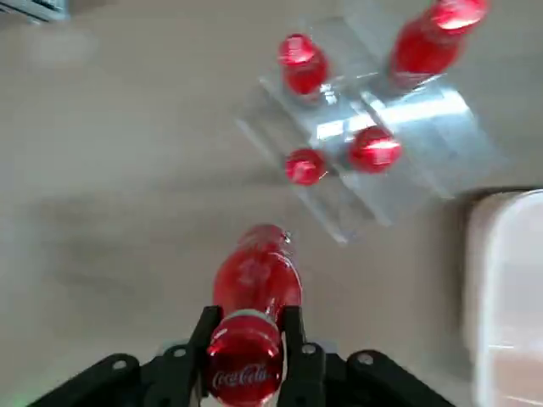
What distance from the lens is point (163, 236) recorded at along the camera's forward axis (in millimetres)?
654

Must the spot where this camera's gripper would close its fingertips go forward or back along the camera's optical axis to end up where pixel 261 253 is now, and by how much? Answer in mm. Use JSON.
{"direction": "forward", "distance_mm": 25}

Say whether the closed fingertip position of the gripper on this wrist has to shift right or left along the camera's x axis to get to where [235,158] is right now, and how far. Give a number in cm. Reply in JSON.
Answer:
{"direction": "left", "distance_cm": 5.8}

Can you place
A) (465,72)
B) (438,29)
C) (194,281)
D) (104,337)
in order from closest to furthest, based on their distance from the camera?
1. (438,29)
2. (465,72)
3. (194,281)
4. (104,337)

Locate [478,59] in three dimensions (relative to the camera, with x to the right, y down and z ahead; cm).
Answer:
(30.3, -21.3, 47.8)

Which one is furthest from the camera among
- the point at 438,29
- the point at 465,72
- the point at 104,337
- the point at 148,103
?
the point at 104,337

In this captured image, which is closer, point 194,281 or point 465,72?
point 465,72

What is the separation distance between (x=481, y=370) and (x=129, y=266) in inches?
25.18

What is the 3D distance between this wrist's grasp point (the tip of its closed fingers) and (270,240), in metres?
0.060

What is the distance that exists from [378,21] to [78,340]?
897mm

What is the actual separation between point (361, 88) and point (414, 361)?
490 millimetres

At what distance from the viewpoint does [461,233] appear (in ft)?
1.746

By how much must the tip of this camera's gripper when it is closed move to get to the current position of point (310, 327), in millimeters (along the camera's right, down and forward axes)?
(82, 180, 469)

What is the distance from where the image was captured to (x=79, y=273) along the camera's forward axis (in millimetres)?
720

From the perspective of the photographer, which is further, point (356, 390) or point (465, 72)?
point (465, 72)

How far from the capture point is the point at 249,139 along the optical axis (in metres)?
0.579

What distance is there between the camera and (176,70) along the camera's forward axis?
584mm

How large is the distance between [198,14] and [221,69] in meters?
0.098

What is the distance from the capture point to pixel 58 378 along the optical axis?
80.0 centimetres

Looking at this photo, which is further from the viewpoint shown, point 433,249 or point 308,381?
point 433,249

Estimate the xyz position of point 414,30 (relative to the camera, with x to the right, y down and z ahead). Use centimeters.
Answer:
(10.7, -13.2, 24.6)

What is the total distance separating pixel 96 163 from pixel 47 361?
1.729 feet

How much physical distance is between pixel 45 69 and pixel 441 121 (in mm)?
733

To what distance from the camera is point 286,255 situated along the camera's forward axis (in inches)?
7.47

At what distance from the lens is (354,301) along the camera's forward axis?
595 mm

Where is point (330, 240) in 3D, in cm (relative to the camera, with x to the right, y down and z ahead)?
(10.3, 6.3, 58.3)

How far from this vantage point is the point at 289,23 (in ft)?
1.724
